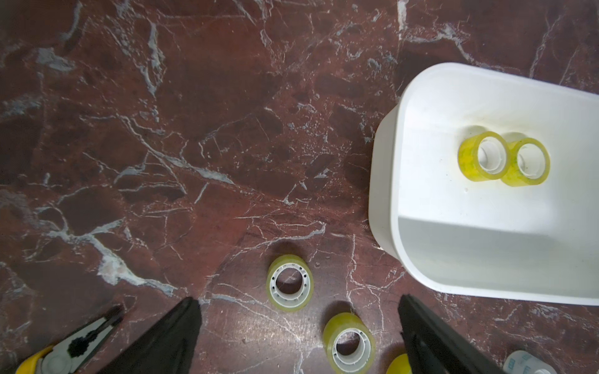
How far left or right of the fingertips is the tape roll at [331, 335] in inches?
right 1.1 inches
How much farther forward along the gripper's axis is the tape roll at [331, 335] than the fingertips in inches?
approximately 1.9 inches
From the tips of the fingers, how far forward along the approach axis is the yellow roll at [529, 166] in inches?
approximately 5.8 inches
What's the horizontal offset of the yellow roll at [529, 166] from the tool tip in this view in inches?
right 9.7 inches
in my own camera frame should I move up or down so I'm pointing straight at the tape roll at [331, 335]
down
